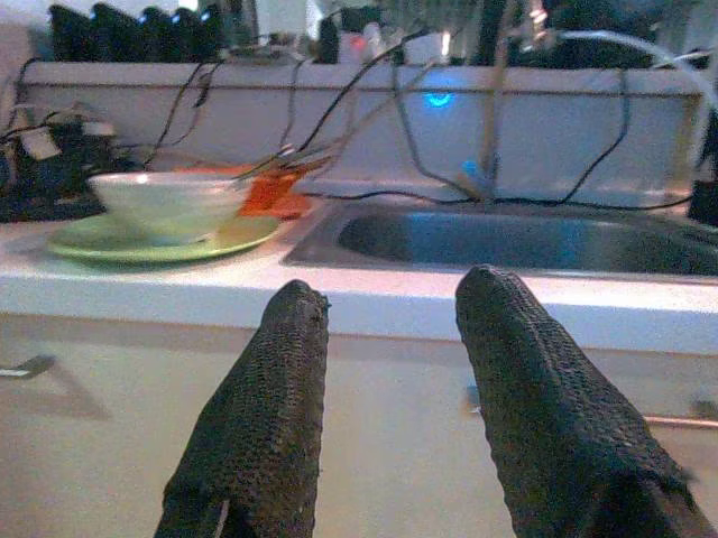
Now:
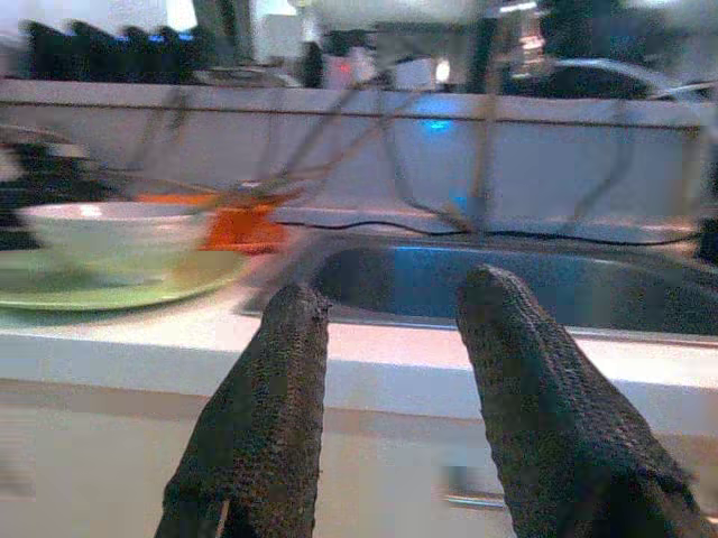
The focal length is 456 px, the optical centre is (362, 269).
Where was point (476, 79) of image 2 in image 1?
[484, 52]
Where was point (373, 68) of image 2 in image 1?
[386, 44]
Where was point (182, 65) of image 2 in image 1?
[199, 44]
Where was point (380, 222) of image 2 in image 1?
[395, 192]
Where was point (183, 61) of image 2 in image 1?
[201, 39]
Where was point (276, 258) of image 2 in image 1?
[302, 223]
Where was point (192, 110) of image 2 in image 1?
[214, 87]
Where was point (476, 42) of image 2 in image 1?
[484, 14]
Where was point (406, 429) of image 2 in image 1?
[430, 354]
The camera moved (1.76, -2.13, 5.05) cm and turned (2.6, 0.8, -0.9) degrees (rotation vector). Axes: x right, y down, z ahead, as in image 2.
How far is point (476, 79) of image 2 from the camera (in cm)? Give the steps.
Match in image 1: (484, 52)
Lens distortion: small
Corrected for the turn = (484, 52) rotated by (-2.6, -0.8, 0.9) degrees = (478, 79)
Disparity in x = 478 - 476 = 2 px, too small to triangulate
Depth by eye ~ 79.7 cm
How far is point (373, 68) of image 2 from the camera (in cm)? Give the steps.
Match in image 1: (386, 44)
Lens distortion: small
Corrected for the turn = (386, 44) rotated by (-2.6, -0.8, 0.9) degrees = (382, 70)
Disparity in x = 382 - 373 = 9 px, too small to triangulate
Depth by eye ~ 73.4 cm
